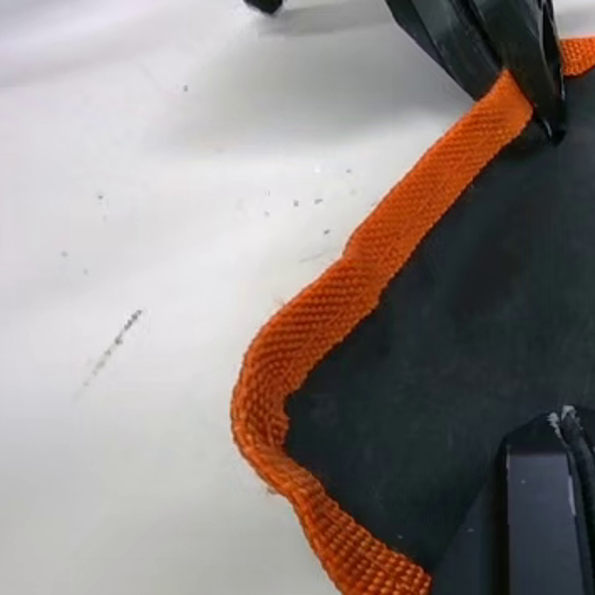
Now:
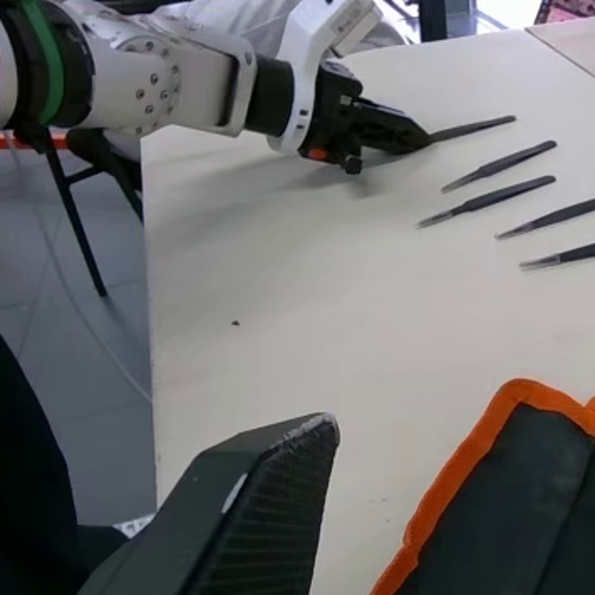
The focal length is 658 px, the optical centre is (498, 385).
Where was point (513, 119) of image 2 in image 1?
out of view
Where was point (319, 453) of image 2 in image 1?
on the gripper
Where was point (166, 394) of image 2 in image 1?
out of view
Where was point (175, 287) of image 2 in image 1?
out of view
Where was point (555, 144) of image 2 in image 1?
out of view
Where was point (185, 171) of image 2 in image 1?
out of view
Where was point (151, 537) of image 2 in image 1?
on the gripper
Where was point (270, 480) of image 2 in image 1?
on the gripper
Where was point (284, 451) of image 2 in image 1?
on the gripper
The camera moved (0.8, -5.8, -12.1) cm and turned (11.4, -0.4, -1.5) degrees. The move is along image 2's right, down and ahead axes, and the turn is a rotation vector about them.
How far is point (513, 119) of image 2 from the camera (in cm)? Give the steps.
Same point in image 1: out of view, so can't triangulate
Depth by eye ≈ 54.2 cm
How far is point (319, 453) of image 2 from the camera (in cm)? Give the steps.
Same point in image 1: it moves with the camera, so can't triangulate
Depth by eye ≈ 9.5 cm
